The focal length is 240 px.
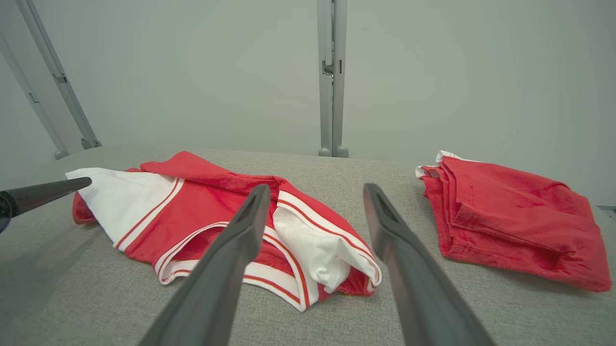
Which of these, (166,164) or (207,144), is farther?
(207,144)

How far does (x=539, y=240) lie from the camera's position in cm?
19.9

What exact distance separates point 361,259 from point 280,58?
2.037 feet

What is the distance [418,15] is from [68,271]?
78.3 cm

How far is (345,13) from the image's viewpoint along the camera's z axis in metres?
0.59

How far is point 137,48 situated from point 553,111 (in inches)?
48.08

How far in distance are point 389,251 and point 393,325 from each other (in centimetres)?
14.9

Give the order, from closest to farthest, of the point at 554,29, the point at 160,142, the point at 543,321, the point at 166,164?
1. the point at 543,321
2. the point at 166,164
3. the point at 554,29
4. the point at 160,142

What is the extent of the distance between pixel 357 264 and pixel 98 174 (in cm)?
33.1

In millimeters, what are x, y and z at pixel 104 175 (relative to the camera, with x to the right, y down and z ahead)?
(-262, 5, 297)

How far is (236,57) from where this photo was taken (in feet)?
2.23

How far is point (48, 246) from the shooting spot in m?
0.27

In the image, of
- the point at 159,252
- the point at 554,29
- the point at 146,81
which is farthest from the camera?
the point at 146,81

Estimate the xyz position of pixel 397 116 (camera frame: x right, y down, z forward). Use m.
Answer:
(0.266, -0.161, 0.690)

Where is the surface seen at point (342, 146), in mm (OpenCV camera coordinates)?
(116, -81, 769)

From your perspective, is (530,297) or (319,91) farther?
(319,91)

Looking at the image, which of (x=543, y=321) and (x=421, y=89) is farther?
(x=421, y=89)

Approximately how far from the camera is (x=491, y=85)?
1.974ft

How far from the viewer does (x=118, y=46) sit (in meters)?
0.73

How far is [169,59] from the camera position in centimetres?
72.2

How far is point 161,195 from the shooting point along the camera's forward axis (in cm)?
31.1

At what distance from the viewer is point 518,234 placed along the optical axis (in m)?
0.21

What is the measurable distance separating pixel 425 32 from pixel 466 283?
1.951ft
